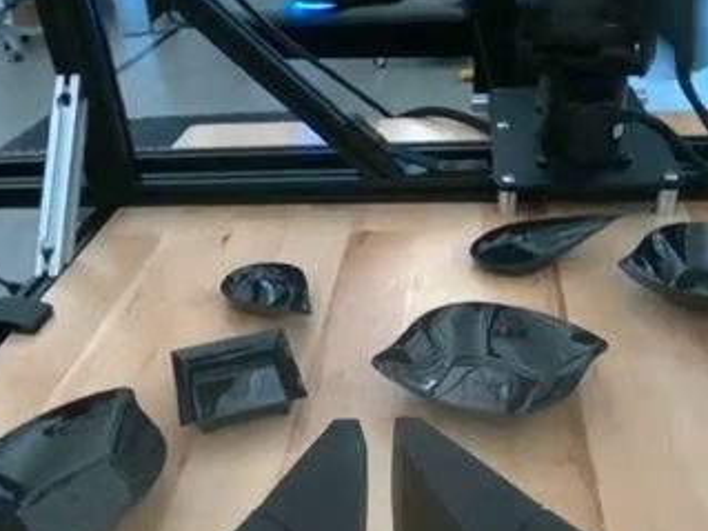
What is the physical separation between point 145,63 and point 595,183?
3.784 m

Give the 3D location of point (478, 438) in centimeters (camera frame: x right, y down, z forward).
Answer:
(5.7, 8.0, 33.2)

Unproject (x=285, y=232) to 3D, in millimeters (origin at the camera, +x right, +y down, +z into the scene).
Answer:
(-50, -23, 525)

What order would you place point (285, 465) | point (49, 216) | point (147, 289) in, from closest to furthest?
point (285, 465) < point (147, 289) < point (49, 216)

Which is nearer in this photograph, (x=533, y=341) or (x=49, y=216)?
(x=533, y=341)

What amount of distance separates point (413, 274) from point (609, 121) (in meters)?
0.181

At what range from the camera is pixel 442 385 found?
0.339 meters

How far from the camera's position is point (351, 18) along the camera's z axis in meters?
0.843

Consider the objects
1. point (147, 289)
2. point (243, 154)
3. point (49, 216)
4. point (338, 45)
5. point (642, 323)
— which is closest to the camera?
point (642, 323)

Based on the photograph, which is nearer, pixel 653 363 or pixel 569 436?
pixel 569 436

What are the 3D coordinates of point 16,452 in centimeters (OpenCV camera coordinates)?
(-14.8, 8.1, 30.2)

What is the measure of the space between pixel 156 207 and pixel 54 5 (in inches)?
6.32

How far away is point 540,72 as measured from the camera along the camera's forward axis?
1.713ft

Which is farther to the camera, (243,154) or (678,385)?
(243,154)

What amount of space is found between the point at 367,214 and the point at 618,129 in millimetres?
185

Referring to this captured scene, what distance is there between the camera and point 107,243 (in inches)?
20.83

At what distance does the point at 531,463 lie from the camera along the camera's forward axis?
0.318 m

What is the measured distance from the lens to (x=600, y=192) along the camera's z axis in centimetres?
51.0

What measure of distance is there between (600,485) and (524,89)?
1.444 ft

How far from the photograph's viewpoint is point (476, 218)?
52.0cm

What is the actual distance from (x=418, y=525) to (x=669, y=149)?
507 mm

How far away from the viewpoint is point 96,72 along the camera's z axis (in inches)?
20.82

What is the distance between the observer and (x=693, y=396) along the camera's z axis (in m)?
0.349
